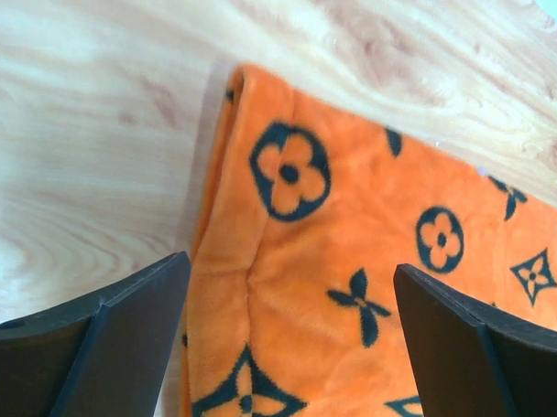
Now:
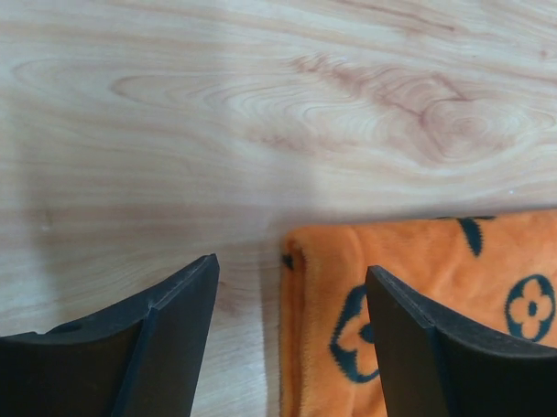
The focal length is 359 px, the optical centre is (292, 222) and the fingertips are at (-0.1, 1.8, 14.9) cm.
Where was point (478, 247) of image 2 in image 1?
[397, 150]
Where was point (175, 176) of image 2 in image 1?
out of view
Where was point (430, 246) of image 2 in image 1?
[354, 127]
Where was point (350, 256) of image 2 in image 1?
[282, 96]
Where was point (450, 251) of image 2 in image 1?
[371, 139]
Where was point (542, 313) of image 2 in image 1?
[451, 249]
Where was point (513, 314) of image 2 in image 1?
[423, 235]
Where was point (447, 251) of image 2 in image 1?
[369, 138]
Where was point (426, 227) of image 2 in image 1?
[354, 114]
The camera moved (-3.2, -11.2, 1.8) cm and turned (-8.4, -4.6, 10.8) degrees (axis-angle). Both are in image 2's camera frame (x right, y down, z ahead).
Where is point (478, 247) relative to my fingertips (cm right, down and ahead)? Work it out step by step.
Same point in image 1: (397, 150)
Lens distortion: small
Without the rotation = (397, 150) rotated by (8.4, 4.6, -10.8) degrees = (413, 68)
Shift in y = 68 - 247 = -179 px
Pixels from centre = 68 - 222 = -154 px
Depth = (focal length * move down - pixels from centre * move ahead) / shift = (359 * (-11.2) - (-154) * 1.8) / (-179) = (-4020.8 - (-277.2)) / (-179) = -3743.6 / (-179) = 20.9 cm
Right of the camera ≈ 11.0 cm
Down from the camera ≈ 1.5 cm
From the fingertips = (right, down, depth) - fingertips = (11.0, 1.5, 20.9) - (-0.1, 1.8, 14.9) = (11.1, -0.3, 6.0) cm
Between the fingers? no
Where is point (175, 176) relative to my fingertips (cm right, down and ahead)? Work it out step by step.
Same point in image 1: out of view, so can't triangulate
Depth ≈ 15.3 cm
Right of the camera = (x - centre x) * depth / focal length = (175 - 292) * 15.3 / 359 = -5.0 cm
Down from the camera = (y - centre y) * depth / focal length = (176 - 222) * 15.3 / 359 = -2.0 cm
From the fingertips = (right, down, depth) - fingertips = (-5.0, -2.0, 15.3) - (-0.1, 1.8, 14.9) = (-4.9, -3.8, 0.4) cm
Between the fingers? no
